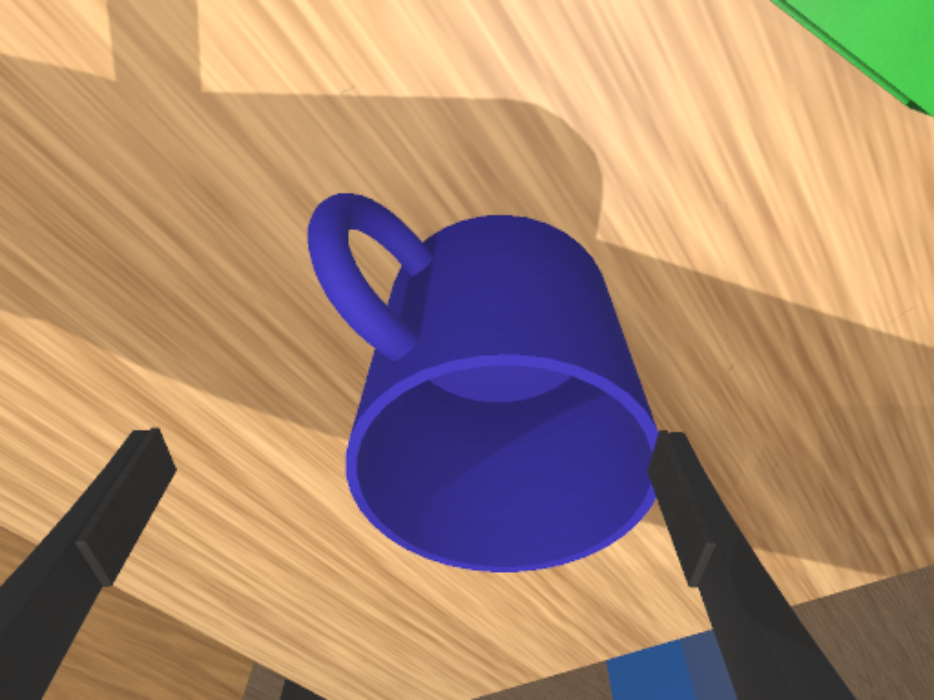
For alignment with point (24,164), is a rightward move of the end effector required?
no
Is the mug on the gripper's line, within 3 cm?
no
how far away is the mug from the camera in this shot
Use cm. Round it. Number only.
22
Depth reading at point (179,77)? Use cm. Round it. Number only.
17
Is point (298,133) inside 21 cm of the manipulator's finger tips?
yes
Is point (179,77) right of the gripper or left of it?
left
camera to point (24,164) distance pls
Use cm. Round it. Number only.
18
